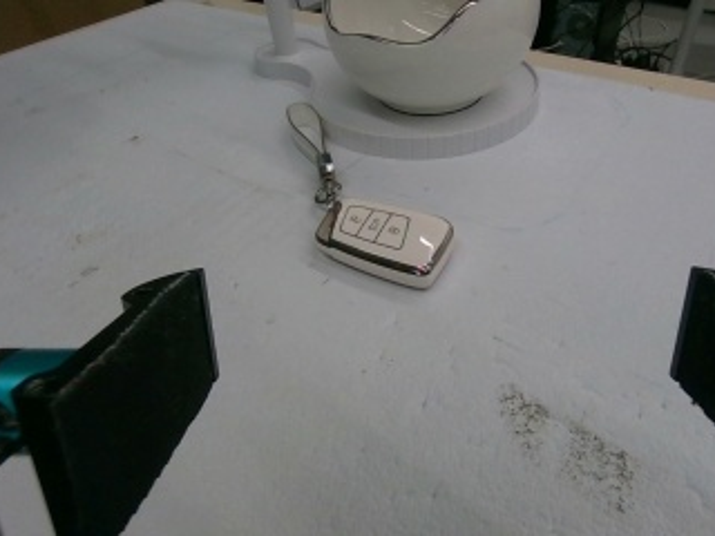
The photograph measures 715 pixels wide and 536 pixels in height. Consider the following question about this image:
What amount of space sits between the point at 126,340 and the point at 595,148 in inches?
11.73

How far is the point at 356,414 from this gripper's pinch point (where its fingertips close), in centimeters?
8.4

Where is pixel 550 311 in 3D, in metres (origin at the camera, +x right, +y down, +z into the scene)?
(0.084, 0.019, 0.204)

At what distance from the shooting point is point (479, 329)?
0.201 metres

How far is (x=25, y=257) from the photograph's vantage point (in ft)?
0.896

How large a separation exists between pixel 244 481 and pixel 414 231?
126 millimetres

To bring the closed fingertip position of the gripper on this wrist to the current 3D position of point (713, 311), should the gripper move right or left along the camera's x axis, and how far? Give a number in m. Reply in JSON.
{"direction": "right", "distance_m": 0.042}

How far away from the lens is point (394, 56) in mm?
270

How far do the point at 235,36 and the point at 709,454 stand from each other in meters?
0.530

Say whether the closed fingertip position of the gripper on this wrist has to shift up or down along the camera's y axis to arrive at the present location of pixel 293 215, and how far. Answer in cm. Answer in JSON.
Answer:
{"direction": "up", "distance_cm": 3.8}

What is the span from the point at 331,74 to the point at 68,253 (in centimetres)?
22.1

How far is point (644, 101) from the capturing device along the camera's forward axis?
1.077 feet

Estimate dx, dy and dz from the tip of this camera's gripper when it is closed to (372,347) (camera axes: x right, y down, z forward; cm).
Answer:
(-1.0, 2.4, 9.0)

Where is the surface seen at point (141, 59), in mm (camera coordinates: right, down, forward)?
(-212, -207, 492)

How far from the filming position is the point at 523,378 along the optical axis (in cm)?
18.2

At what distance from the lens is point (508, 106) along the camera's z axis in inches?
12.30

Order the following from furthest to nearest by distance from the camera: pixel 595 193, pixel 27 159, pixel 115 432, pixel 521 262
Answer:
pixel 27 159, pixel 595 193, pixel 521 262, pixel 115 432

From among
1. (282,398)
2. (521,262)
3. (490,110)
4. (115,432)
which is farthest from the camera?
(490,110)

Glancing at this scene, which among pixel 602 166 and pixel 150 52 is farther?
pixel 150 52

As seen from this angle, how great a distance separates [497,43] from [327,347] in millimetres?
194

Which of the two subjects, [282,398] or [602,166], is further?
[602,166]

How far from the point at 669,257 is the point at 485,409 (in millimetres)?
123

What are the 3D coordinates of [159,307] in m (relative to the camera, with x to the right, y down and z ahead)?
(-0.031, 0.006, 0.079)

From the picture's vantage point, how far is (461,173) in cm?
28.6

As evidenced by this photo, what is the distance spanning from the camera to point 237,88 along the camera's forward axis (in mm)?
411

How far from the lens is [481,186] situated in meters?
0.274

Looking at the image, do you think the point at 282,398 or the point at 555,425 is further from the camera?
the point at 282,398
